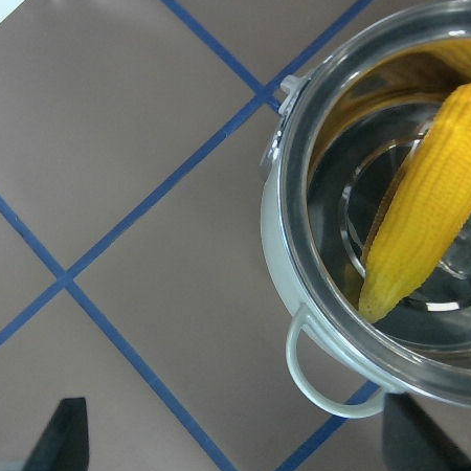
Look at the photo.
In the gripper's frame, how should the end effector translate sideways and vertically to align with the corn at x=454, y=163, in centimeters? right by 15.9 centimeters / up by 8.6 centimeters
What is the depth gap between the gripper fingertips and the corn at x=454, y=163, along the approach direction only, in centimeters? 16.6 centimeters
